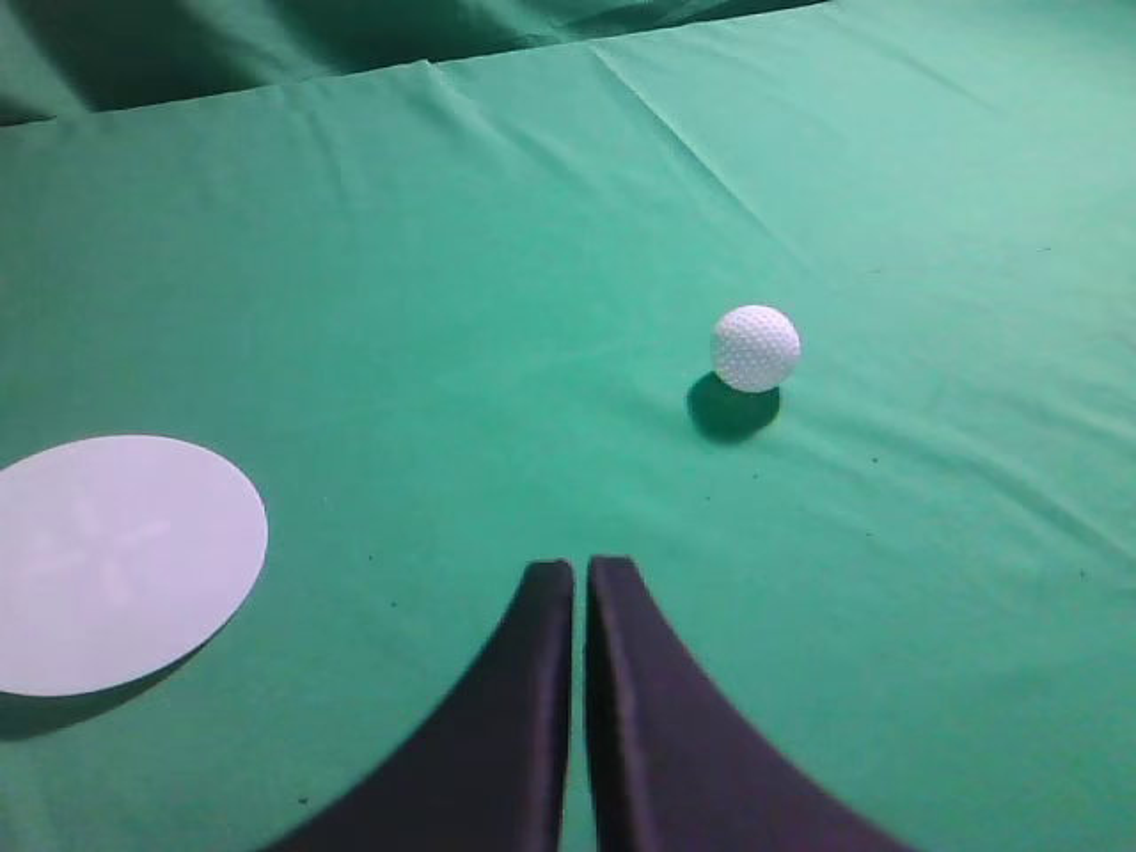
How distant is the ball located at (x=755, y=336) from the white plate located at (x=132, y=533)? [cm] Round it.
26 cm
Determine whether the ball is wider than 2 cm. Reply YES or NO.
YES
